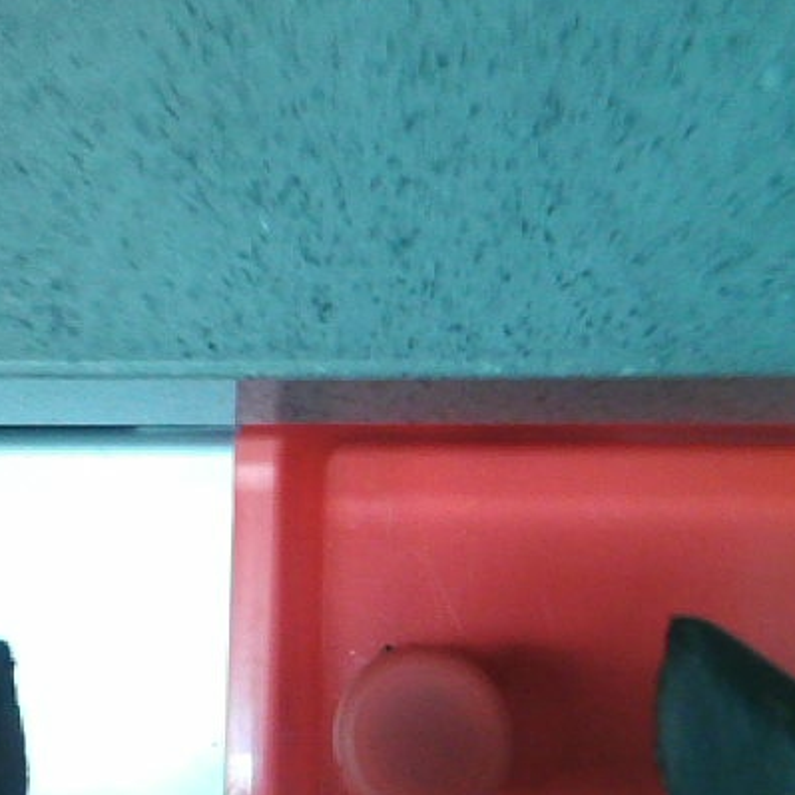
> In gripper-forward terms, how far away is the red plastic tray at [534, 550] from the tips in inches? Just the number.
6.3
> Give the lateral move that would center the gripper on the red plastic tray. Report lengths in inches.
right 2.2
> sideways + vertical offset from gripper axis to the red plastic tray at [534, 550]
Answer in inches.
right 2.2 / down 2.4
